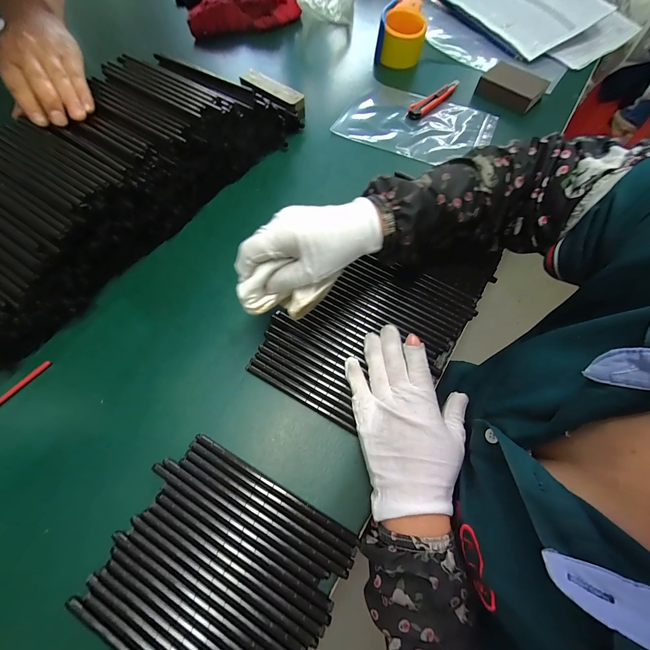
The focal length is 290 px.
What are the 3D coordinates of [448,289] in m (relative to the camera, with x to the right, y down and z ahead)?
(0.147, -0.042, 0.343)

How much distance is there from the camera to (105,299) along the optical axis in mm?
342

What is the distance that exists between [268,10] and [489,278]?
0.71 metres

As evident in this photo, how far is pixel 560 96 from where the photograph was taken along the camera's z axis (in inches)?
20.76

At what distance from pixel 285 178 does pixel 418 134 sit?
0.23m

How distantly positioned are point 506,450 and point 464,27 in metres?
0.84

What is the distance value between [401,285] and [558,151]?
17.7cm

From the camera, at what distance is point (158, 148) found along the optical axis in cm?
33.8

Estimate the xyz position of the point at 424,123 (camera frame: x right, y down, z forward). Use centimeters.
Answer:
(16.8, -34.1, 48.7)

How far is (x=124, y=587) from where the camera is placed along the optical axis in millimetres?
233

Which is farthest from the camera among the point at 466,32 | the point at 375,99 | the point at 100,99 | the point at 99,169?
the point at 466,32

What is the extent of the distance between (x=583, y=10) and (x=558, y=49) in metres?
0.12

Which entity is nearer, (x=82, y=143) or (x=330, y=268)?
(x=330, y=268)

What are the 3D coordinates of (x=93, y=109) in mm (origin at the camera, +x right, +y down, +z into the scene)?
(-279, -260, 348)

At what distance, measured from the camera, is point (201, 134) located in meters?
0.35

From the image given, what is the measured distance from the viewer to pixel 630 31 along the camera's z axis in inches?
23.83

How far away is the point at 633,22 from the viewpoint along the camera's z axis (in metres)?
0.60

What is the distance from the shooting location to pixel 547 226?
0.822ft

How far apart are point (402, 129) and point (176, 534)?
2.003 feet

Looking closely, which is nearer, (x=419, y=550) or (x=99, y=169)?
(x=419, y=550)

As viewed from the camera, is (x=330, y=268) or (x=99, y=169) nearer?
(x=330, y=268)

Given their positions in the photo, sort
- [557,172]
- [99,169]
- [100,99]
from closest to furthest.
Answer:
[557,172] → [99,169] → [100,99]

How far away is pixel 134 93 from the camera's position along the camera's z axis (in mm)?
369
